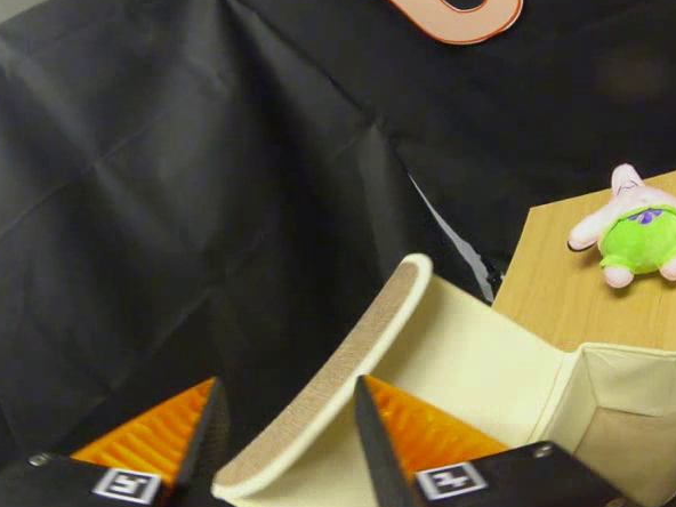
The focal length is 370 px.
The distance between the camera and the dark cloth at (97,236) comes out to 59 cm.
The range from the camera to the spot at (503,233) is 99 cm.
Measured from the camera, the spot at (246,235) is 76 cm away.
